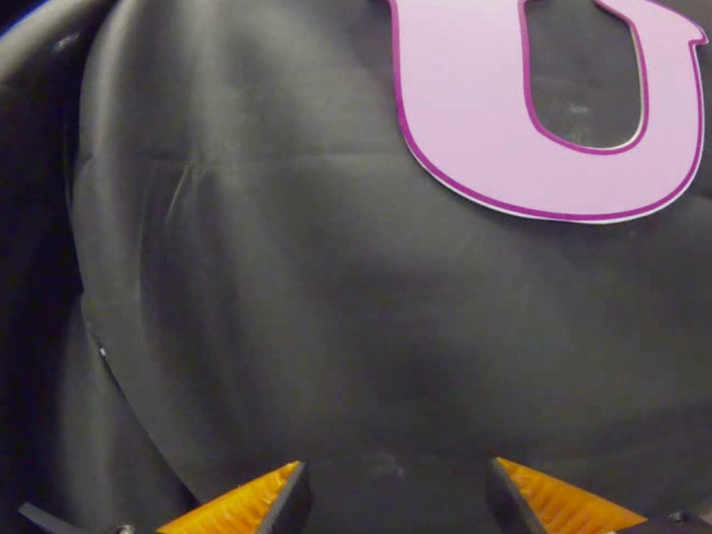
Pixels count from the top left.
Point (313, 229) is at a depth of 27 centimetres.
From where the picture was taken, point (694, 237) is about 21 centimetres away.
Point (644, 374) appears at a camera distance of 26 centimetres.
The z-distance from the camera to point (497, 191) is 24 centimetres.
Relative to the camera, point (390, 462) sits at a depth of 32 centimetres.
